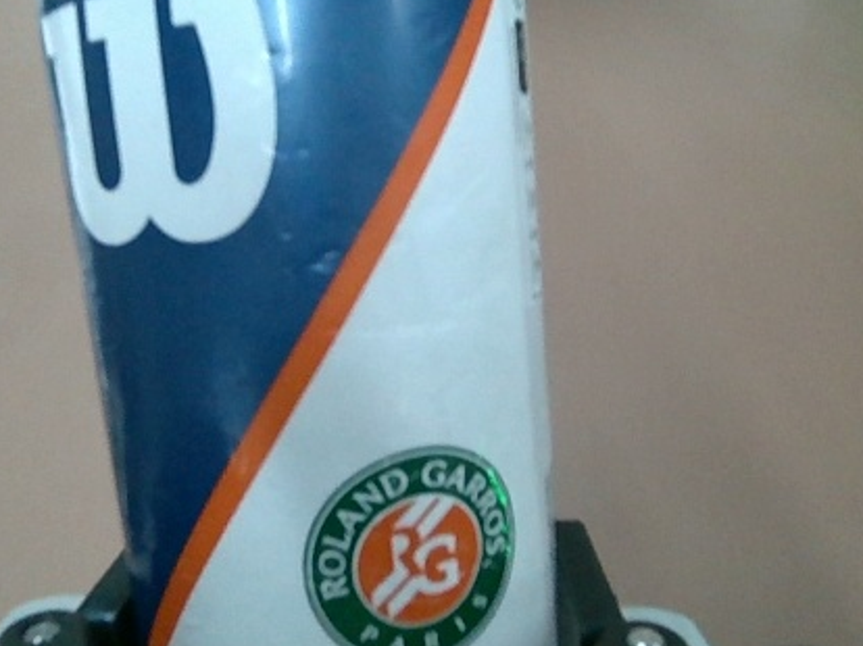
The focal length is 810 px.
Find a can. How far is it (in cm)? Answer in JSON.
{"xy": [307, 288], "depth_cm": 9.9}
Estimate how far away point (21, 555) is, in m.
0.389
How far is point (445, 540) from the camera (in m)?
0.108
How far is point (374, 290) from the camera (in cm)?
10.1
